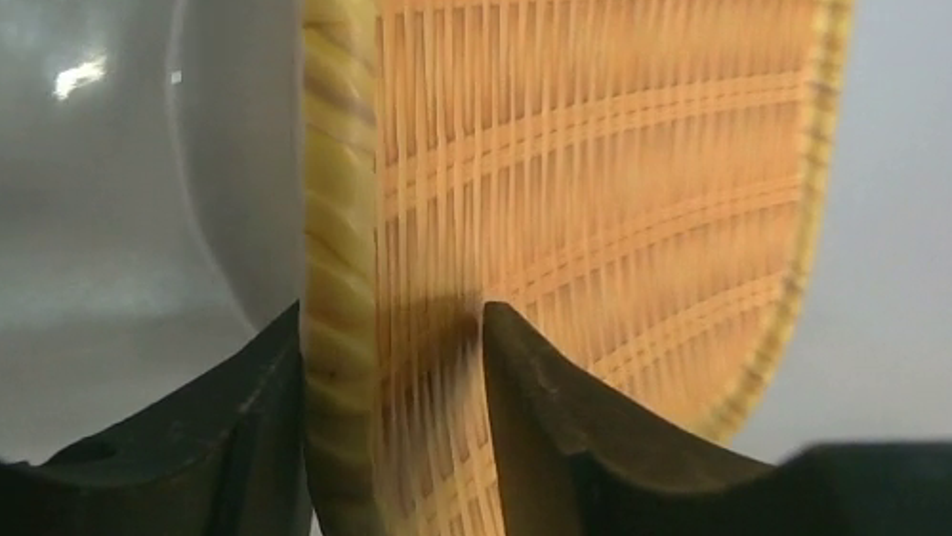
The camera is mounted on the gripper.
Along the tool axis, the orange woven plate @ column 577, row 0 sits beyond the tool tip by 60 mm.
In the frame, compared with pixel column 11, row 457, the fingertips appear higher.
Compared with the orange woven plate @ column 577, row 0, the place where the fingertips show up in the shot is lower.
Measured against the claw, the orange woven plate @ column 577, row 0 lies right.
